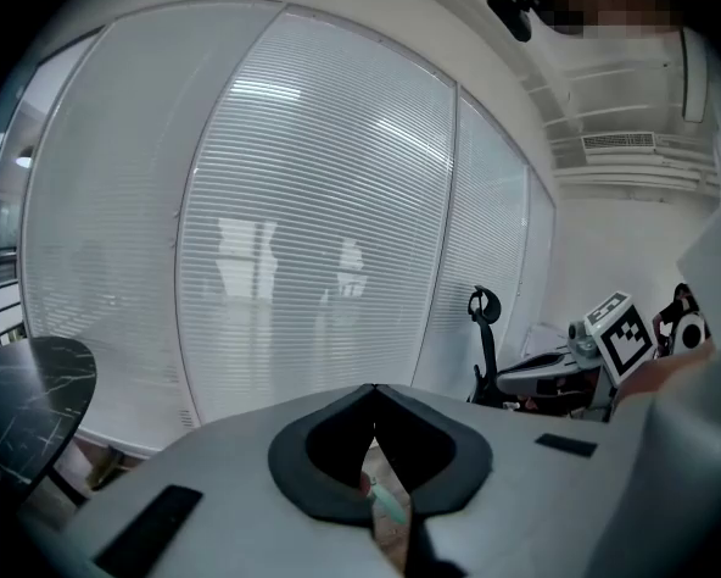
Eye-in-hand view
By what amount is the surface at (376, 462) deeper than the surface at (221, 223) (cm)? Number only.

29.0

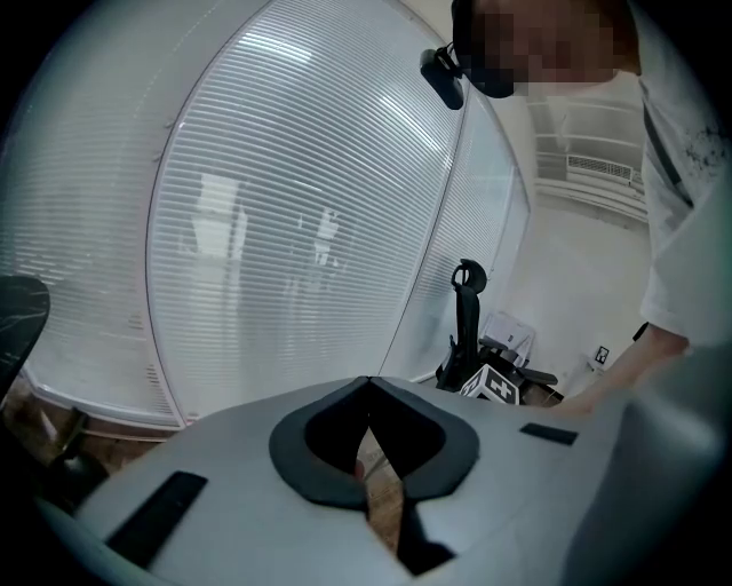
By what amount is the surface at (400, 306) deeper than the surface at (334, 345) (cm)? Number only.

15.8

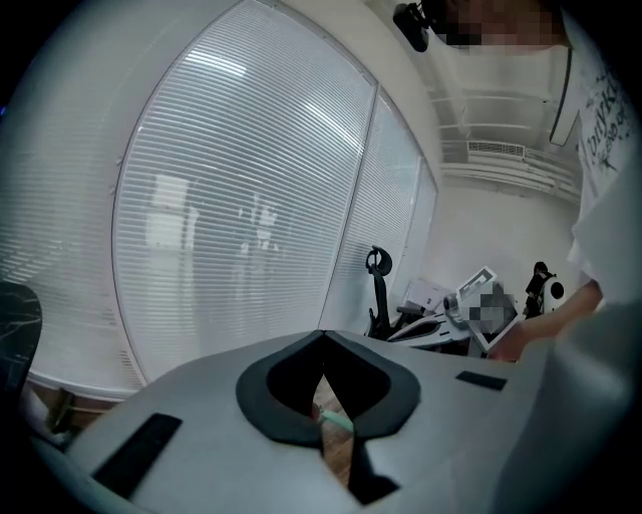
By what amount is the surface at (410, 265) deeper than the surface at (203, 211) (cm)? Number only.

155.4

